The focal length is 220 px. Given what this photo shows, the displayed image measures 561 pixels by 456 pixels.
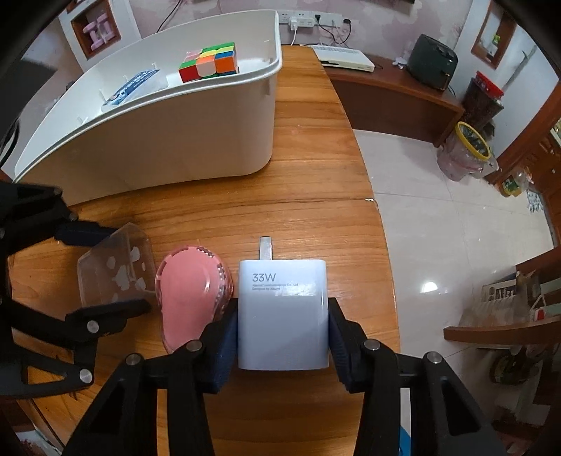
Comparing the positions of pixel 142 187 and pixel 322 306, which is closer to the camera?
pixel 322 306

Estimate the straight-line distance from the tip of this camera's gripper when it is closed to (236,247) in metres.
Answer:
0.048

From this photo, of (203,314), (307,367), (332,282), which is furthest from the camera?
(332,282)

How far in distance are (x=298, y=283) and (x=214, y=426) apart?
10.9cm

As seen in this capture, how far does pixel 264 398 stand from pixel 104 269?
5.26 inches

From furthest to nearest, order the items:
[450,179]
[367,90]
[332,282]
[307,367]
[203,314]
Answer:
[450,179] > [367,90] > [332,282] > [203,314] > [307,367]

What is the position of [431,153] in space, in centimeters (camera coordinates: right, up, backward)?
(88.4, 56.9, -98.2)

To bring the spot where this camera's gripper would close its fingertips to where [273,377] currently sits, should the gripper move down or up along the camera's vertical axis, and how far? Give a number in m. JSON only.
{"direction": "down", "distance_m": 0.038}

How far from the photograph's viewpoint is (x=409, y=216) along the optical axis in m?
0.849

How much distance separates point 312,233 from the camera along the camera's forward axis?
0.449 feet

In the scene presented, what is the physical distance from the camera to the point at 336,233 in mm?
137

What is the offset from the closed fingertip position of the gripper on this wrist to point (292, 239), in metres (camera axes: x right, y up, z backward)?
(0.004, 0.042, -0.006)

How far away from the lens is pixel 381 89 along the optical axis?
2.305 feet

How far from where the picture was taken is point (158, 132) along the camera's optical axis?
9.0 cm

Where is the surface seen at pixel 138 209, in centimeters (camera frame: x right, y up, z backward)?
(-11.6, 3.1, -14.3)

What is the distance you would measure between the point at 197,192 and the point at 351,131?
141 mm

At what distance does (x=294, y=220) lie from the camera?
5.49 inches

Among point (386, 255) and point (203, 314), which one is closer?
point (203, 314)

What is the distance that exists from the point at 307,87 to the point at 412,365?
0.257 metres

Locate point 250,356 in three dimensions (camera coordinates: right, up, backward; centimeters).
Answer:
(-1.4, -4.6, -8.3)

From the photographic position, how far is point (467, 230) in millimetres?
830

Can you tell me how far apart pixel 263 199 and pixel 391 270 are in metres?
0.098

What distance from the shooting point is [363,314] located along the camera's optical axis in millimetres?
121

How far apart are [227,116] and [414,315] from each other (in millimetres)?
900

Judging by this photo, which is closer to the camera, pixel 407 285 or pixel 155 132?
pixel 155 132

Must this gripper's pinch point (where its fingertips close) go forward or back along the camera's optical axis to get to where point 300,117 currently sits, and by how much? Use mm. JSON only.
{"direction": "forward", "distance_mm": 43}

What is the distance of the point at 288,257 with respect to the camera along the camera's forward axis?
5.19 inches
